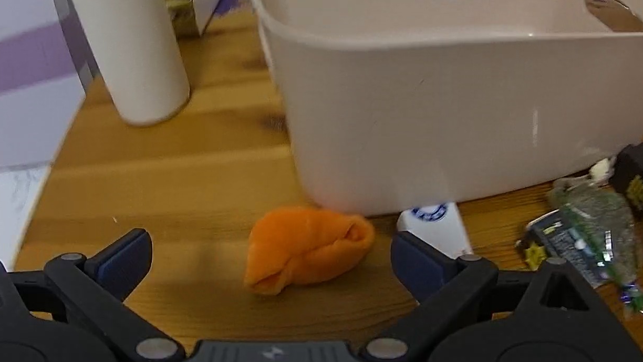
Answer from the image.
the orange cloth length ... 5.6 cm
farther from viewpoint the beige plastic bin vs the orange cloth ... the orange cloth
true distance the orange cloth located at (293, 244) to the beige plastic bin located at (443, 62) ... 10.8 cm
